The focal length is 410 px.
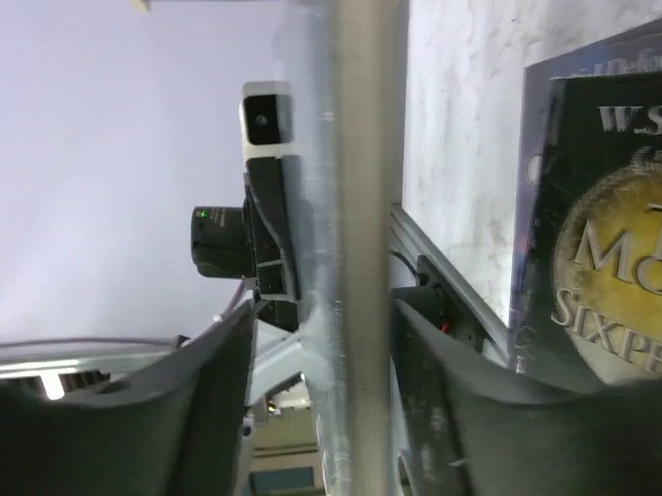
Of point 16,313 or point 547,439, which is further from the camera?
point 16,313

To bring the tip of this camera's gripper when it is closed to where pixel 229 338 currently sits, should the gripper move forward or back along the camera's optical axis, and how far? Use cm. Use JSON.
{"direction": "back", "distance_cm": 4.2}

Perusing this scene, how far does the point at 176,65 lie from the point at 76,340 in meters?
0.60

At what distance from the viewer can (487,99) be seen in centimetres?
37.1

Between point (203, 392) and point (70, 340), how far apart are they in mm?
927

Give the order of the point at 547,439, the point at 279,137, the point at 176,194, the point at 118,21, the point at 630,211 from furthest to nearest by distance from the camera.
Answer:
the point at 176,194, the point at 118,21, the point at 279,137, the point at 630,211, the point at 547,439

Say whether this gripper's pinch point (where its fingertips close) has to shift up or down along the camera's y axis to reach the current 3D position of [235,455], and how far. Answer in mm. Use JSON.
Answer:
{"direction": "down", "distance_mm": 38}

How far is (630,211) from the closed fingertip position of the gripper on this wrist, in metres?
0.13

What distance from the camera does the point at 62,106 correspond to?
26.22 inches

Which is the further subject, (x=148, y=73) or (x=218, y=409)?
(x=148, y=73)

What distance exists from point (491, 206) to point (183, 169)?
545 millimetres

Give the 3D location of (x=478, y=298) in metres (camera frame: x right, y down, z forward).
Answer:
(0.157, 0.052, 0.425)

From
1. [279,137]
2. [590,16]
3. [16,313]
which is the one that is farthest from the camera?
[16,313]

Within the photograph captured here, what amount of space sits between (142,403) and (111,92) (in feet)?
2.44

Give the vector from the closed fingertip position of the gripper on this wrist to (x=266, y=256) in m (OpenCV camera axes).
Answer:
(-0.042, -0.015, 0.137)

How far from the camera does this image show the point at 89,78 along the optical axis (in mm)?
651

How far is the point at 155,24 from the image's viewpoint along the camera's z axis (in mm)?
629

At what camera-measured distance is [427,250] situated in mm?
572

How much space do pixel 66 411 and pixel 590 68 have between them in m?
0.27

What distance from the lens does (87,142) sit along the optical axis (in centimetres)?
69.0

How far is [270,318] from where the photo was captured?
436mm

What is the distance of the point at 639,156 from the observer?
6.30 inches

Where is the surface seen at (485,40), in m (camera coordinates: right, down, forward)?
(0.144, -0.191, 0.368)

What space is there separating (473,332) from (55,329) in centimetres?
82.8

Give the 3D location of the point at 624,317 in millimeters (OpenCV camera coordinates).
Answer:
(129, 30, 175)

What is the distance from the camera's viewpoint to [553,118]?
0.20m

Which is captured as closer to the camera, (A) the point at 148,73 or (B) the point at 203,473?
(B) the point at 203,473
